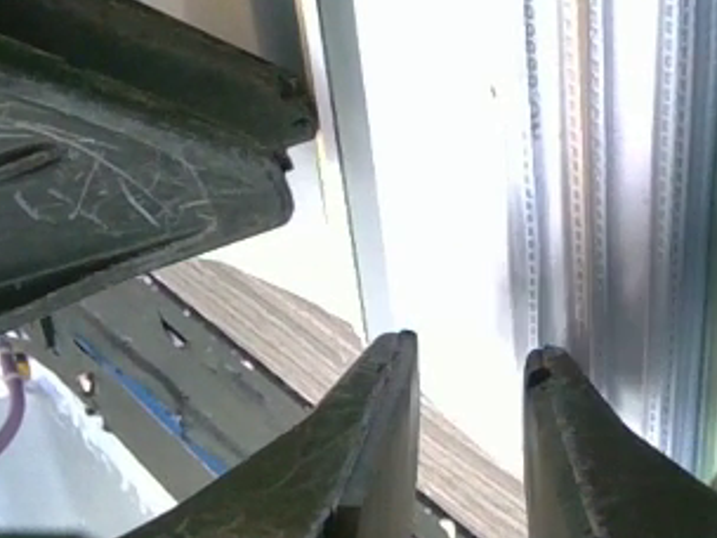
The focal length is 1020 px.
Q1. From this vantage point, how far off is point x=487, y=71? Reply in plain English.
A1. The scene depth at point x=487, y=71 is 144 millimetres.

Q2. point x=522, y=126 or point x=472, y=383 nearer to camera
Reply in plain English.
A2. In the comparison between point x=522, y=126 and point x=472, y=383, the closer to the camera is point x=522, y=126.

Q3. distance from camera to point x=390, y=156? Reply in plain English.
A3. Point x=390, y=156 lies at roughly 171 millimetres from the camera.

Q4. farther from camera: point x=711, y=218 than point x=541, y=468? Return a boolean.
A4. True

Q5. Estimate the camera's range to point x=24, y=506. Reply in plain English.
A5. The range from the camera to point x=24, y=506 is 635 millimetres.

Q6. what is distance between point x=711, y=218 and point x=522, y=126
Reply in plain English.
A6. Measured point to point, point x=711, y=218 and point x=522, y=126 are 31 millimetres apart.

